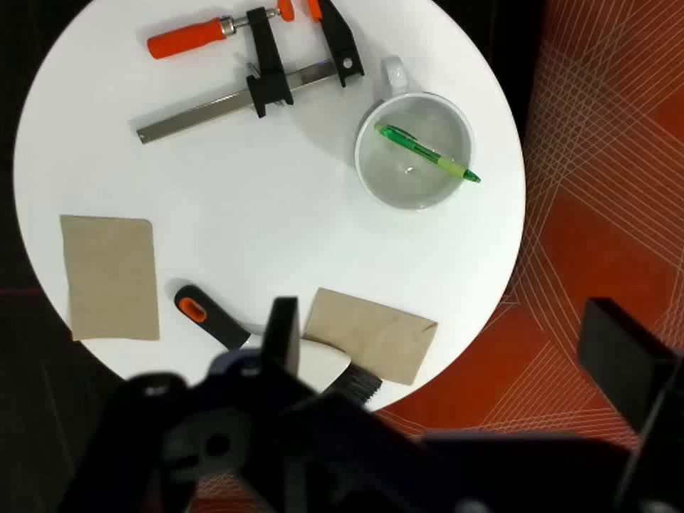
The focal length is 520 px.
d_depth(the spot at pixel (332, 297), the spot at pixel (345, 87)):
10.1 centimetres
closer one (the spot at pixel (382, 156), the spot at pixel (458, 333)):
the spot at pixel (382, 156)
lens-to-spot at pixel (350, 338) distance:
70.4 centimetres
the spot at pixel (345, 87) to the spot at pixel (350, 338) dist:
32.3 centimetres
